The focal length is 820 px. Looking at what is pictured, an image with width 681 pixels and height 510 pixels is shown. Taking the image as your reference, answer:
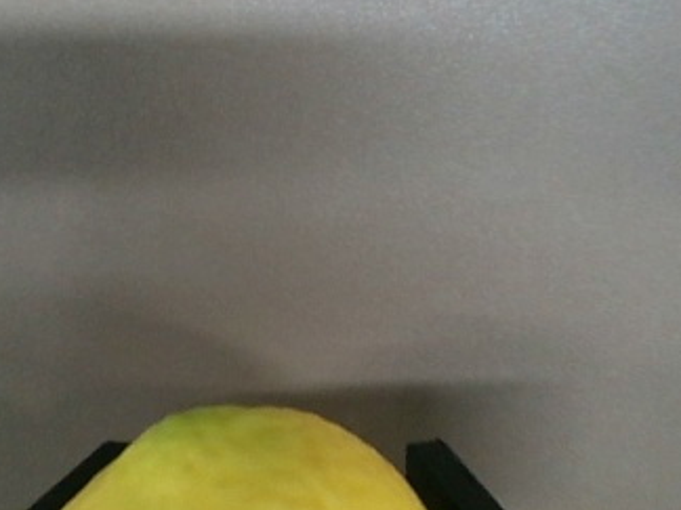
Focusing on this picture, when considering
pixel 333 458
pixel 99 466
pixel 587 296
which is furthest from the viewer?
pixel 587 296

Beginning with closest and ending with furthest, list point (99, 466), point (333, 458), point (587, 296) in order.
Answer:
point (333, 458)
point (99, 466)
point (587, 296)

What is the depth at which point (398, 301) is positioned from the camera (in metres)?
0.165

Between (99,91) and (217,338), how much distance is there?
5.4cm

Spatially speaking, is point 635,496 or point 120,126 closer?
point 120,126

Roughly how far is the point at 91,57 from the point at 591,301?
109 millimetres

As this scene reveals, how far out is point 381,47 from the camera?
0.151 meters

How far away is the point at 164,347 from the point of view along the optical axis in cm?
16.6

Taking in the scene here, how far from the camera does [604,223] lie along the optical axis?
16.2cm

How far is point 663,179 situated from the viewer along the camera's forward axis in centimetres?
16.0

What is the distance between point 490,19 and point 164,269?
8.0 centimetres

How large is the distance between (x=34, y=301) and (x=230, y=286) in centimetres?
3.9

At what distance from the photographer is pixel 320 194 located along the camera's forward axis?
6.24 inches

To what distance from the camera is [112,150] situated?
0.155 metres

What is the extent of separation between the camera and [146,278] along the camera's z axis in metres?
0.162

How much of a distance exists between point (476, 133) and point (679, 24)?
0.044 meters

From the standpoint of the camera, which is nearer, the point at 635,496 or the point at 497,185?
the point at 497,185

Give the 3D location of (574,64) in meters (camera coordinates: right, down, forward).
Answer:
(0.045, -0.037, 0.153)

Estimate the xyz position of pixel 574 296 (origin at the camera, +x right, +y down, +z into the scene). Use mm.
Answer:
(47, 8, 166)

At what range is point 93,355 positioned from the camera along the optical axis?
0.166m

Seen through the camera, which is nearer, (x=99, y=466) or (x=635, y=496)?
(x=99, y=466)

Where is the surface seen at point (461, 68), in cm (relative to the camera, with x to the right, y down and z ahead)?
(2.3, -3.6, 15.2)
